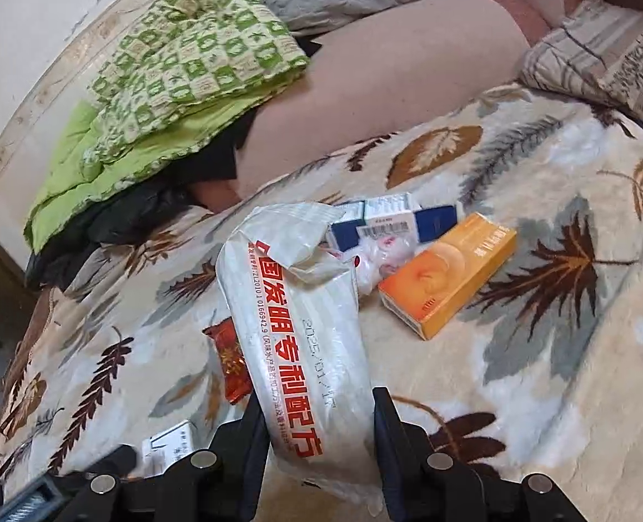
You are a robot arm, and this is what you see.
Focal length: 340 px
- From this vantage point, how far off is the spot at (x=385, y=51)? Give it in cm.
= 49.6
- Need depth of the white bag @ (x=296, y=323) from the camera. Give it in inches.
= 4.4
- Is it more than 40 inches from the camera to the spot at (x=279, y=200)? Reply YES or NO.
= NO.
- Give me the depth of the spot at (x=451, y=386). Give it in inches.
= 7.0
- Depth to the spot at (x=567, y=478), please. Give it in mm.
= 102
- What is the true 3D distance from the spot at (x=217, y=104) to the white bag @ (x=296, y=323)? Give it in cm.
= 52.9
